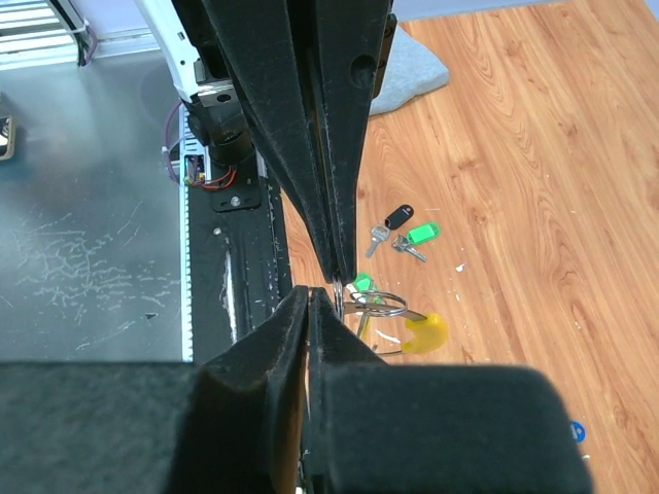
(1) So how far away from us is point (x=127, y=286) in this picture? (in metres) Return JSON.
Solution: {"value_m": 0.54}
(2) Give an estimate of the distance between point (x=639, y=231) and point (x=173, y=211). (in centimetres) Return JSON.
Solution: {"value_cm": 66}
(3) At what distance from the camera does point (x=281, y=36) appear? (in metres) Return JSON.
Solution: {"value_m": 0.10}
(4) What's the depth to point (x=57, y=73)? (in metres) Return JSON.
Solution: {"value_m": 0.70}
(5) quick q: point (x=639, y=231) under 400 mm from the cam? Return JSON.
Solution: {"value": false}
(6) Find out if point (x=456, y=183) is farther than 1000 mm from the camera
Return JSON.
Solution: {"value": false}
